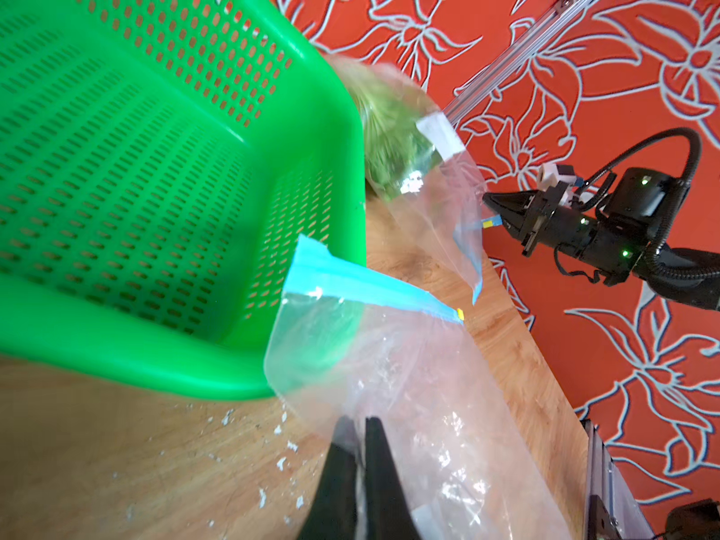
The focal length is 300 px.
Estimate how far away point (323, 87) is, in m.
0.249
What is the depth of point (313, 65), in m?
0.245
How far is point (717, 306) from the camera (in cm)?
33.8
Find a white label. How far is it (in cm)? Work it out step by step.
Location: (435, 126)
Endpoints: (427, 116), (453, 155)
Size in pixels = √((453 − 427)² + (155 − 116)²) = 47 px
True size ≈ 6.0 cm
Depth = focal length × true size ÷ size in pixels = 300 × 6.0 ÷ 47 = 38.3 cm
